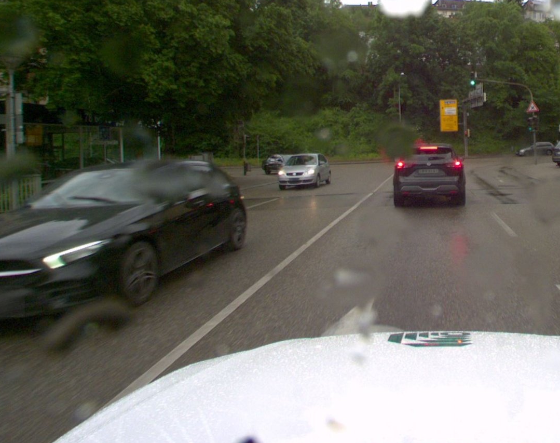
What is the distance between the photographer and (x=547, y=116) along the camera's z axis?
176 ft

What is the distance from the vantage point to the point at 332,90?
67012 millimetres

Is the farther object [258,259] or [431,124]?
[431,124]

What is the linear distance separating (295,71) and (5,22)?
1189cm

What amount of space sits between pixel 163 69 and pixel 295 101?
6.71 metres

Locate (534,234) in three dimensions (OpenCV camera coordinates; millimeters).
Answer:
(4134, 297, 7705)

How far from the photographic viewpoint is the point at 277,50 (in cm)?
2486

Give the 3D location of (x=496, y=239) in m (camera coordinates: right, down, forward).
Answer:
(3.32, 0.34, 7.42)

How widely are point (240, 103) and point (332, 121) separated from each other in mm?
35076

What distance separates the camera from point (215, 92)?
79.5 ft

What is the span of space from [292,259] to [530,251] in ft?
10.8

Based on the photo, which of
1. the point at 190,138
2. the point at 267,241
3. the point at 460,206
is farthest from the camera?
the point at 190,138

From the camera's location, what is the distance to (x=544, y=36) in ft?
193

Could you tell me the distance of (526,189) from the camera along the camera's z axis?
1532cm

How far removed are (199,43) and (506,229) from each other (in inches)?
736

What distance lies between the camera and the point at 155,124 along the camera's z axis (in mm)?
29258

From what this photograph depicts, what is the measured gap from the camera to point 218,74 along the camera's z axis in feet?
78.5

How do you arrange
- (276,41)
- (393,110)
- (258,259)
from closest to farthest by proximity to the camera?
(258,259), (276,41), (393,110)

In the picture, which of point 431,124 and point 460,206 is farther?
point 431,124

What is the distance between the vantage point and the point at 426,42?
182ft

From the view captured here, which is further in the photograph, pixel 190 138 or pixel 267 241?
pixel 190 138

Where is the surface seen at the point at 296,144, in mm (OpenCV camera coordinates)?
(1972, -8652, 58724)

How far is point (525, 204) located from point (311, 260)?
7092mm
